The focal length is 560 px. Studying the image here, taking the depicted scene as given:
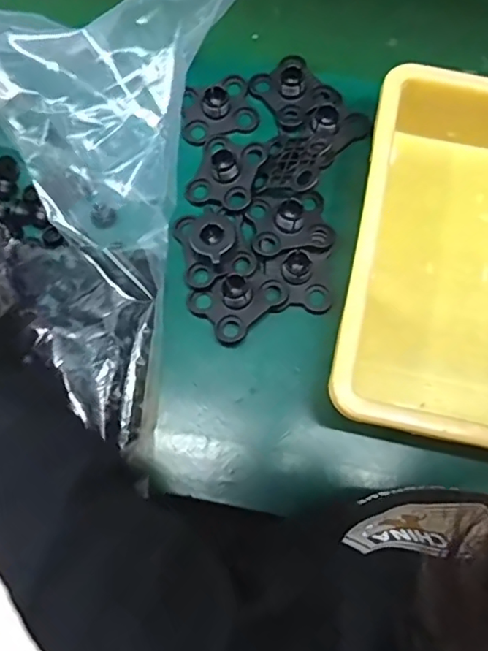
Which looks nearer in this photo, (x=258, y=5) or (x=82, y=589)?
(x=82, y=589)

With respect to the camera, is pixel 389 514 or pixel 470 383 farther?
pixel 470 383

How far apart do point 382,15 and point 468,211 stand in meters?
0.201

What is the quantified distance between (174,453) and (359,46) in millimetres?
368

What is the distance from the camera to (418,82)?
380 millimetres

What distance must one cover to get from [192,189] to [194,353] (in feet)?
0.412

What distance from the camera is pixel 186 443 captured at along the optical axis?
37.4 cm

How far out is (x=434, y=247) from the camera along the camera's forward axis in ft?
1.349

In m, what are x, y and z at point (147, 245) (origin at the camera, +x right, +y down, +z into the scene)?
(-0.069, -0.057, 0.399)

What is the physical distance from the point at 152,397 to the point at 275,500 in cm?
10.6

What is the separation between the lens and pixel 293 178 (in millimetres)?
396

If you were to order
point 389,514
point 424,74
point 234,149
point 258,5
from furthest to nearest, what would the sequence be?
1. point 258,5
2. point 234,149
3. point 424,74
4. point 389,514

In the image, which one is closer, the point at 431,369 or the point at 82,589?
the point at 82,589

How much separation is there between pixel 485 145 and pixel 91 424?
1.171 feet

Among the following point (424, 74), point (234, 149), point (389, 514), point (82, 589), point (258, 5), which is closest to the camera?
point (82, 589)

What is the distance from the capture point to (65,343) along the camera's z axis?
1.203 feet

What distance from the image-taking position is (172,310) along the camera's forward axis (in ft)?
1.302

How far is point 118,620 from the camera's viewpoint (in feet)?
0.510

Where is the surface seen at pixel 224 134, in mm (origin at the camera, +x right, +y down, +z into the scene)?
(-15, -149, 432)

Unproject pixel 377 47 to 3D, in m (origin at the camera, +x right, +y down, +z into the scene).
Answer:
(0.114, -0.238, 0.473)

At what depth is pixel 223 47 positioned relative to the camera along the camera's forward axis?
0.477 meters

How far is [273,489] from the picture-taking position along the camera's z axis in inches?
14.74
